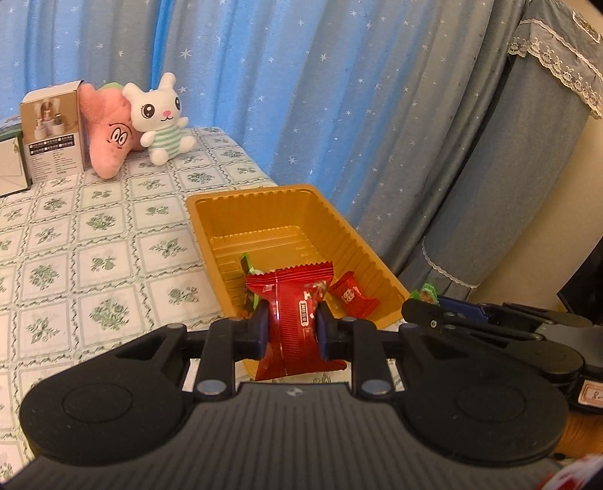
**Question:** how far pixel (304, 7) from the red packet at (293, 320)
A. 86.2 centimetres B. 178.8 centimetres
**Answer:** A

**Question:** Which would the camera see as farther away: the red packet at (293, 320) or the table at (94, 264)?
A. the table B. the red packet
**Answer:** A

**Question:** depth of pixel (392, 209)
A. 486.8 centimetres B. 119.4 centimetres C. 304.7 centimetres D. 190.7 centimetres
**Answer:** B

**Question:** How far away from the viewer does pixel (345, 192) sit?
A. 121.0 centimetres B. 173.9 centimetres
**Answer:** A

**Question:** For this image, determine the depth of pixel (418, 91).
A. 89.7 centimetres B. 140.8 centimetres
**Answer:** A

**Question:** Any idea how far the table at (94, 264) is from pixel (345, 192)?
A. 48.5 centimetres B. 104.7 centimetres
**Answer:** B

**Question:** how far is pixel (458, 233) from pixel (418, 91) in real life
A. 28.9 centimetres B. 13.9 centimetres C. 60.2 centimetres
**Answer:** C

